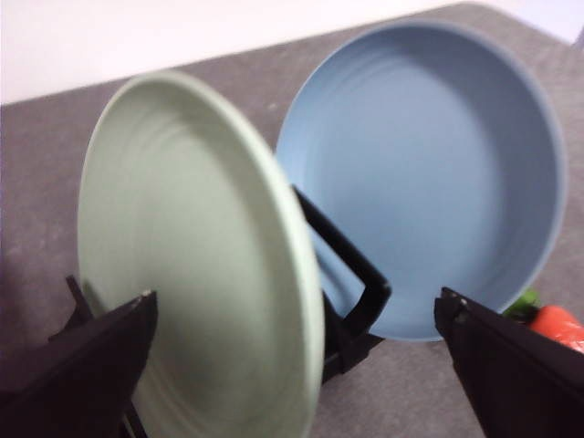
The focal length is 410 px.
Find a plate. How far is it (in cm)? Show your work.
Location: (421, 139)
Endpoints: (361, 37), (506, 306)
Span in pixels = √((506 − 361)² + (306 − 37)²) = 306 px
Actual span ≈ 20.3 cm
Depth = focal length × actual span ÷ span in pixels = 410 × 20.3 ÷ 306 = 27.2 cm
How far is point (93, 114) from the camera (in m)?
0.479
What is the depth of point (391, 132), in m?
0.301
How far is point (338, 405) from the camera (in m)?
0.282
